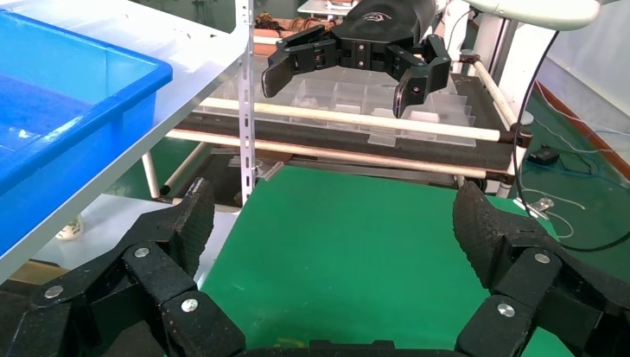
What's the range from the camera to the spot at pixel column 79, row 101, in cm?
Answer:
40.2 centimetres
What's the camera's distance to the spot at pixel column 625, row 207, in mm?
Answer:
2260 millimetres
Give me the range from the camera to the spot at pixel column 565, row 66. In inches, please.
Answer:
130.4 inches
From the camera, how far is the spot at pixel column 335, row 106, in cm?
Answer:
109.2 centimetres
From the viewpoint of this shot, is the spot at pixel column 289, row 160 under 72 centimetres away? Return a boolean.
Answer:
false
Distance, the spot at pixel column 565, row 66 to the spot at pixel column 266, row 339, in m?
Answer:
3.835 metres
